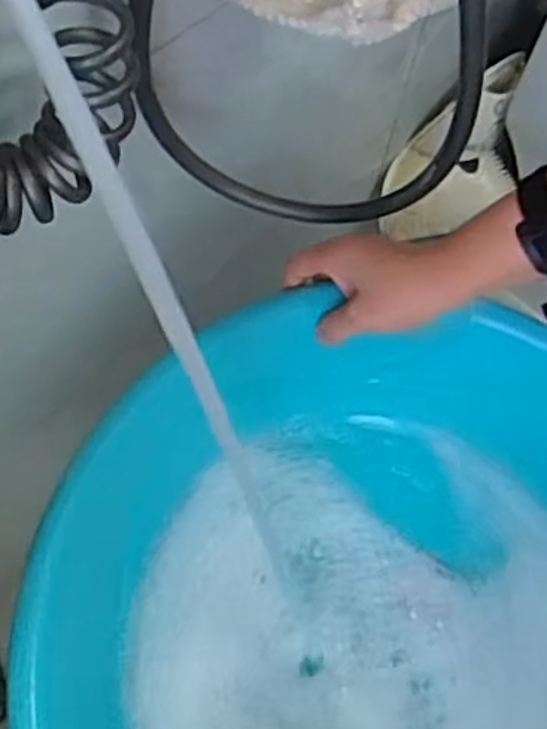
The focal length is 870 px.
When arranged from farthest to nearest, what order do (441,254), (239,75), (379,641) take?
1. (379,641)
2. (239,75)
3. (441,254)

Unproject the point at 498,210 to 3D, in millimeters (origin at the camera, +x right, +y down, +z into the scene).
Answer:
(138, -95, 530)

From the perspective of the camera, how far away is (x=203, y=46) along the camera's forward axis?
1.923 feet

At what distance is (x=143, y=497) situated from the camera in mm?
683

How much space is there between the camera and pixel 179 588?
72.3 centimetres

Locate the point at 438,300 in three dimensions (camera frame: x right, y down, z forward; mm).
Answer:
(105, -43, 560)

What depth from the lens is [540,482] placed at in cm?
75.4

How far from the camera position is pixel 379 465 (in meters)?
0.78

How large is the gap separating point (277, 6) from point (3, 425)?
20.03 inches

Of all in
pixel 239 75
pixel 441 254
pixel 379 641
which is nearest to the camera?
pixel 441 254

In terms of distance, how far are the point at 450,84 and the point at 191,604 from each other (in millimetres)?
689

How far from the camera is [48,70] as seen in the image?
0.928 feet

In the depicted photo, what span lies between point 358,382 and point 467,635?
0.21 metres

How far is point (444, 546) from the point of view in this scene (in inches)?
30.06

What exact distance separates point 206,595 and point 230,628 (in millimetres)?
30

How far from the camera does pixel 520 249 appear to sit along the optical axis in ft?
1.72

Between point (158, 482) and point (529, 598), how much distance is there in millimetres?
309

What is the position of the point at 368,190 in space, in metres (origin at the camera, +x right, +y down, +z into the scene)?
(0.130, -0.239, 1.169)

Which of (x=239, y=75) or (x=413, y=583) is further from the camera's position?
(x=413, y=583)

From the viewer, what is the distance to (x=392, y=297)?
0.56 meters

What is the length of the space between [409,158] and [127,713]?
75.4cm

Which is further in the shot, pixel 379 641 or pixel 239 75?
pixel 379 641
